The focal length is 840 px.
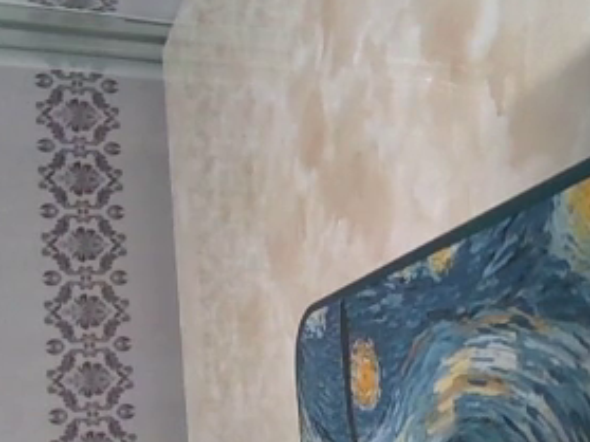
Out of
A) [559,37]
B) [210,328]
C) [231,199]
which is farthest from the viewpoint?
[210,328]

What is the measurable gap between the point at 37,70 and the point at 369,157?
21.06 inches

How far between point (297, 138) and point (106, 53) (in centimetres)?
43.1

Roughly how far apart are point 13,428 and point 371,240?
0.489m

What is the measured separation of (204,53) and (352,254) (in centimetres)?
30.5

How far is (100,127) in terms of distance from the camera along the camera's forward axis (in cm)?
79.5

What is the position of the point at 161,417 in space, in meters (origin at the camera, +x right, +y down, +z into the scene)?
(-0.118, 0.175, 0.743)

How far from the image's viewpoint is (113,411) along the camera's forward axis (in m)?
0.733

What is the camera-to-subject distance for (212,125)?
586 mm

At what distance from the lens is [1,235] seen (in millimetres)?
746

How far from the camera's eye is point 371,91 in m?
0.330

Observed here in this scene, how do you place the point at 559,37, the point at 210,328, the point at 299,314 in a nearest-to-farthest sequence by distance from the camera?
1. the point at 559,37
2. the point at 299,314
3. the point at 210,328

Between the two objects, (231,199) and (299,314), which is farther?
(231,199)

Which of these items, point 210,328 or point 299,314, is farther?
point 210,328

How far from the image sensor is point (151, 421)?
0.739 m

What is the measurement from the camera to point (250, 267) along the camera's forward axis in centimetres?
50.0

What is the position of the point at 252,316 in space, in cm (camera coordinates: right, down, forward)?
(-2.4, 5.7, 49.5)

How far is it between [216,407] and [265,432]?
0.400 ft

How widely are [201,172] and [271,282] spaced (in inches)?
7.36

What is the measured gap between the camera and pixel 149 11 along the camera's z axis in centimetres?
78.5

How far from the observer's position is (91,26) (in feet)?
2.584

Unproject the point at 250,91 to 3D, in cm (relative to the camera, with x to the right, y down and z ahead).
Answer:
(-2.4, -7.2, 49.8)
